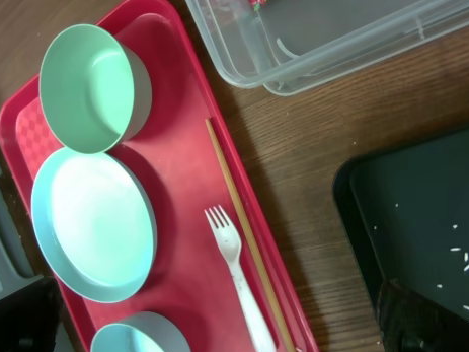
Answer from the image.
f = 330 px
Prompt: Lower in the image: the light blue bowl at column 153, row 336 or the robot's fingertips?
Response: The light blue bowl at column 153, row 336.

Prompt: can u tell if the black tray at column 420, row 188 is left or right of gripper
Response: Right.

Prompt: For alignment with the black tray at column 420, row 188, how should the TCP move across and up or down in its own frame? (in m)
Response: Right by 0.15 m; down by 0.04 m.

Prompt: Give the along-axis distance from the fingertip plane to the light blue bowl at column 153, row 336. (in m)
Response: 0.16 m.

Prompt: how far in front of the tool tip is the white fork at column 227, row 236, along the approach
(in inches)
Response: 7 in.

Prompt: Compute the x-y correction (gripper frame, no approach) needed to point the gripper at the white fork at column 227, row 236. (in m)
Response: Right by 0.01 m; down by 0.11 m.

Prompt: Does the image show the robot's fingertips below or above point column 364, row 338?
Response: Above.

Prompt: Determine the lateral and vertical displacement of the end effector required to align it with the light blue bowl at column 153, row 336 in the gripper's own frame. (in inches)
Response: Left by 3 in; down by 9 in.

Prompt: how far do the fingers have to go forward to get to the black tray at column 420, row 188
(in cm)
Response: 15 cm.

